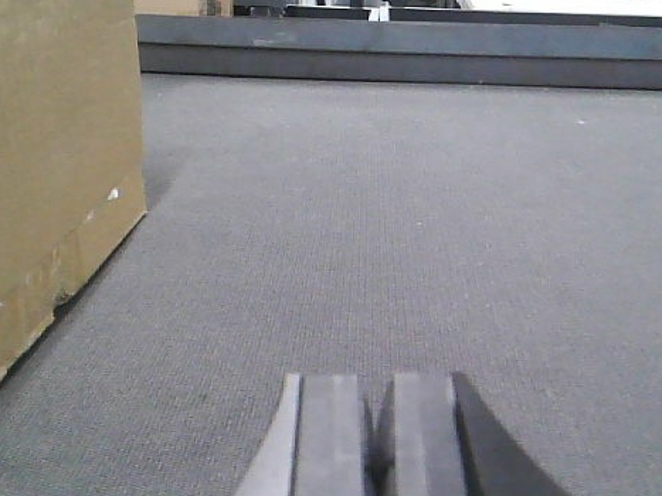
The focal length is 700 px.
<question>Does the point at <223, 339> sit beyond the 90 centimetres mark from the camera?</question>
<answer>Nope.</answer>
<question>What depth does the camera see the dark raised rail located at <482, 48> at? Don't use digits.</question>
<answer>Ninety-four centimetres.</answer>
<question>In terms of distance from the camera, does the carton located at <16, 153> exceed the belt located at <511, 238>?</question>
<answer>Nope.</answer>
<question>What's the as-the-crow-flies distance from the carton located at <16, 153> to the belt located at <511, 238>? Don't use digits.</question>
<answer>Thirty-three centimetres.</answer>
